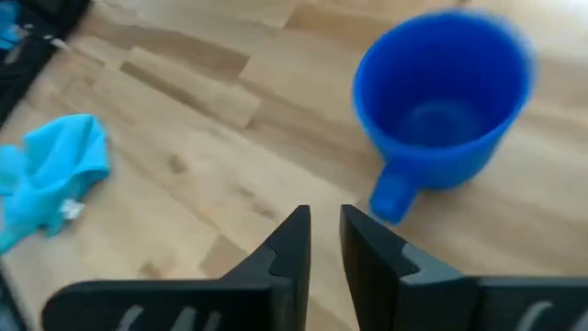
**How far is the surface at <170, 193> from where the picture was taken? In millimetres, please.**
332 millimetres

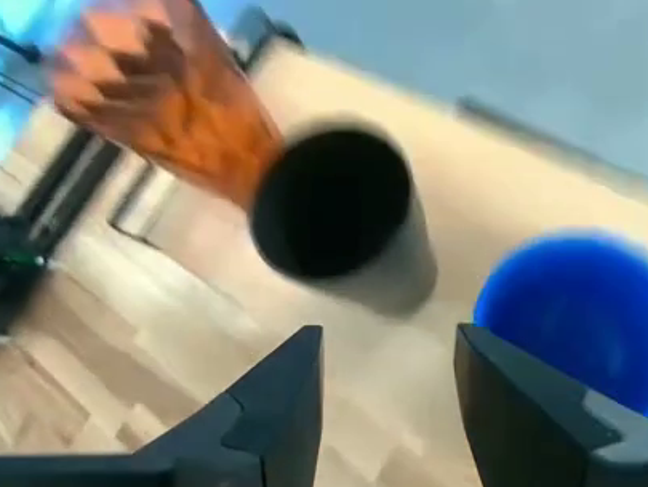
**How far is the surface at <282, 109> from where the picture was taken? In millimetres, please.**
414 millimetres

